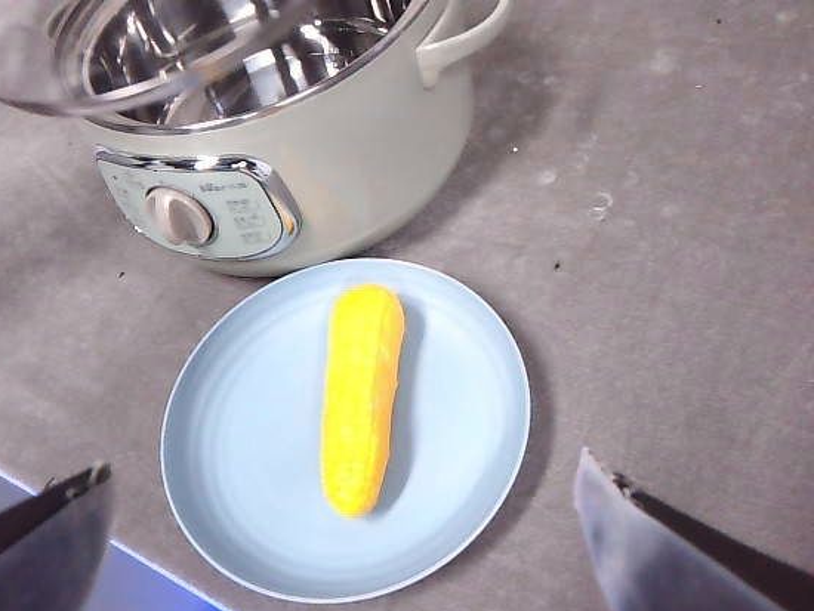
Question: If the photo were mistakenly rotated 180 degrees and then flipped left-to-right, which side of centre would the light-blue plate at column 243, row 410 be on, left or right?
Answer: left

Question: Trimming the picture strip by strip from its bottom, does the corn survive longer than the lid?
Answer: no

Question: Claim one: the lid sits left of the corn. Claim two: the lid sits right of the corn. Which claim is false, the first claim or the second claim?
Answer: the second claim

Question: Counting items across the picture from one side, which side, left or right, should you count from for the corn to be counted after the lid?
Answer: left

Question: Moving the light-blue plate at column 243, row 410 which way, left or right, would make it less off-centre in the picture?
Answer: right

